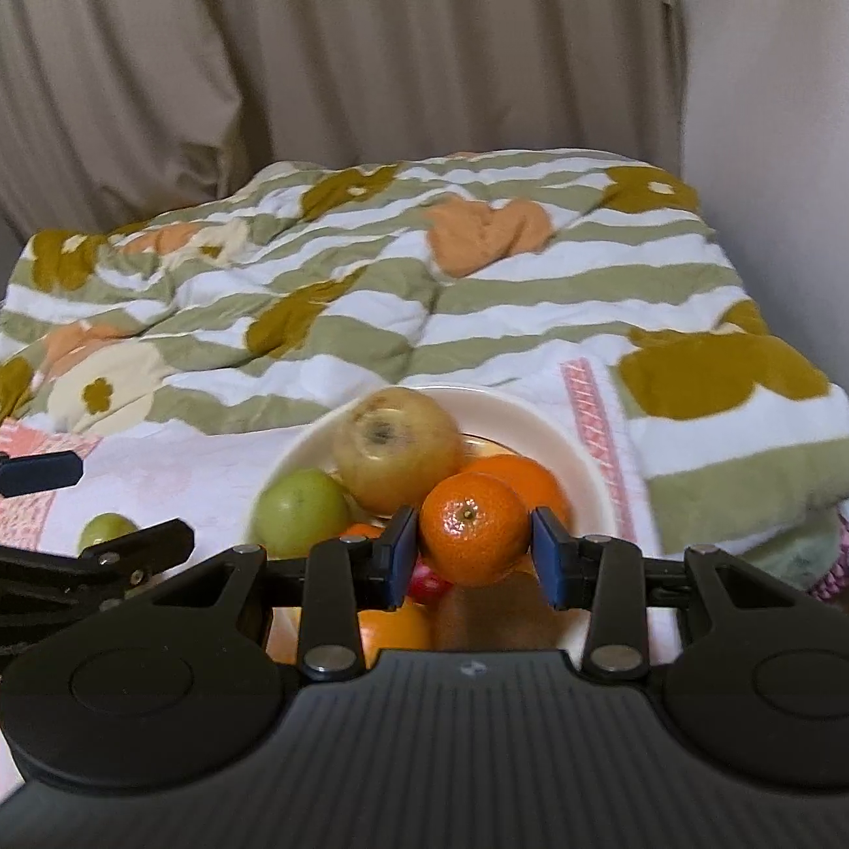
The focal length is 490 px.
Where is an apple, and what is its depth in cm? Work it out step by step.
Location: (397, 443)
Edge pixels: (349, 490), (440, 407)
Size in pixels = √((440 − 349)² + (490 − 407)²) = 123 px
Physical size ≈ 6.3 cm
Distance = focal length × physical size / size in pixels = 490 × 6.3 / 123 = 25.1 cm
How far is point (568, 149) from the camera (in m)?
1.079
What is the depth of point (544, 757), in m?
0.040
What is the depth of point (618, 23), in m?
0.908
